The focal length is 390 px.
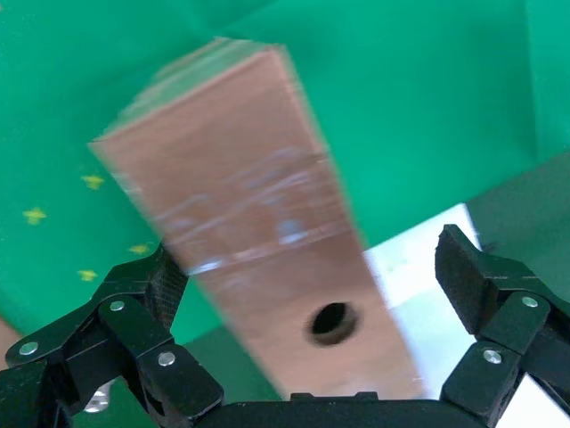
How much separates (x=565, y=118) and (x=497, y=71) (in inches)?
4.30

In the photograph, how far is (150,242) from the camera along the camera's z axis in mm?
360

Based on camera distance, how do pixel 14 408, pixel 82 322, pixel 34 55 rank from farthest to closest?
pixel 34 55 > pixel 82 322 > pixel 14 408

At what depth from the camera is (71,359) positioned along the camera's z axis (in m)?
0.096

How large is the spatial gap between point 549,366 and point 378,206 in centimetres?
30.2

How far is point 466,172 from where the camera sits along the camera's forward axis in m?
0.402

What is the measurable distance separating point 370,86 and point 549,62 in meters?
0.179

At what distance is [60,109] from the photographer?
0.291 m

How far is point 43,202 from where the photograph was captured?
0.322 metres

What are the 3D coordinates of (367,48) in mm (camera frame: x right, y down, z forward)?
(68, -136, 319)

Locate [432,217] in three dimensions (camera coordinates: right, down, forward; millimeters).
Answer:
(161, 3, 422)

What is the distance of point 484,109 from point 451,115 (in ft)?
0.113

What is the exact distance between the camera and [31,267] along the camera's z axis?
34.7cm

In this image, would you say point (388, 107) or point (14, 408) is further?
point (388, 107)

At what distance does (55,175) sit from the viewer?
0.314 meters

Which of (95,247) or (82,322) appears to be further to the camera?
(95,247)

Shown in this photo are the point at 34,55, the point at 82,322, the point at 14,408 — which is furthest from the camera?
the point at 34,55

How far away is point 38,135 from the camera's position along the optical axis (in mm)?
297

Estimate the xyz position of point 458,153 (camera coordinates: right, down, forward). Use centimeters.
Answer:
(17.4, -6.1, 38.9)

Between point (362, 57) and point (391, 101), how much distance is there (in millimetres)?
48

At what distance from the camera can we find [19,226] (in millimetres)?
328

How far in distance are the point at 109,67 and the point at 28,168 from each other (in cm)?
10.5
